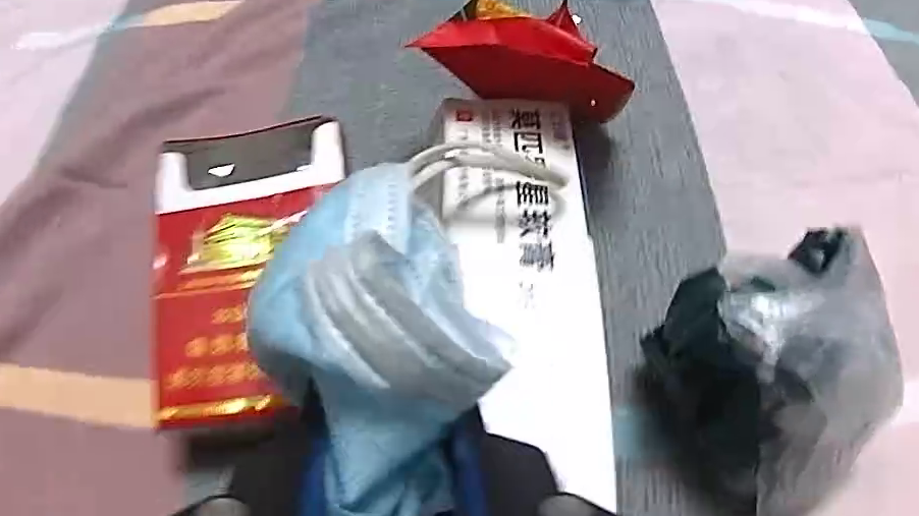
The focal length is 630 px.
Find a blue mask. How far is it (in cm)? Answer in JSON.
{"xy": [356, 312], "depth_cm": 9.4}
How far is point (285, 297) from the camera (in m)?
0.10
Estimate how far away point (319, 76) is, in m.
0.24
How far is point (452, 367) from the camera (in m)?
0.10
